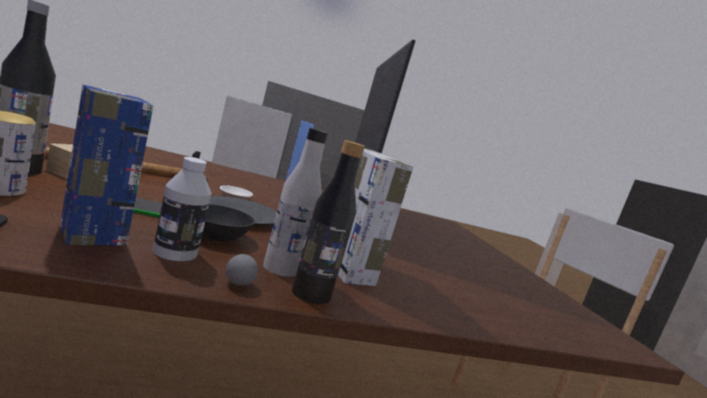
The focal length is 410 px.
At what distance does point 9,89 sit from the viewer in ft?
2.272

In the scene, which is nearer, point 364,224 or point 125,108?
point 125,108

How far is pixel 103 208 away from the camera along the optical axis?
0.547 metres

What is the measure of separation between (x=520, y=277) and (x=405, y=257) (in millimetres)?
340

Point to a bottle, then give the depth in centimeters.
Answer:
(183,213), 56.6 centimeters

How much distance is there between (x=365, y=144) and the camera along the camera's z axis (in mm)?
1107

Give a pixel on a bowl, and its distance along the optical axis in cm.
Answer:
(235,191), 102.5 cm

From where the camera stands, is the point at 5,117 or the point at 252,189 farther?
the point at 252,189

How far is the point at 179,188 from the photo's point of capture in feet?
1.840

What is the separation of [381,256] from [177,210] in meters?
0.328

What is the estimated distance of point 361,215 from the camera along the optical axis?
26.10 inches

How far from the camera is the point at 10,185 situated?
2.029 ft

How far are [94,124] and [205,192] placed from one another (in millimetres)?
159

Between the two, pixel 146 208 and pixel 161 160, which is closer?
pixel 146 208

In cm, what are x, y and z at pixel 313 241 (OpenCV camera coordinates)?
(-5.5, 5.8, 56.1)

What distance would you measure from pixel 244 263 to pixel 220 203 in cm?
37.9

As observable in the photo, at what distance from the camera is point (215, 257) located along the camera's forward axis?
0.630 m

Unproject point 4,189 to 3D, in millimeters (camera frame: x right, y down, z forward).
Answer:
(-529, -15, 614)

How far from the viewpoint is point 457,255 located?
1.079 m
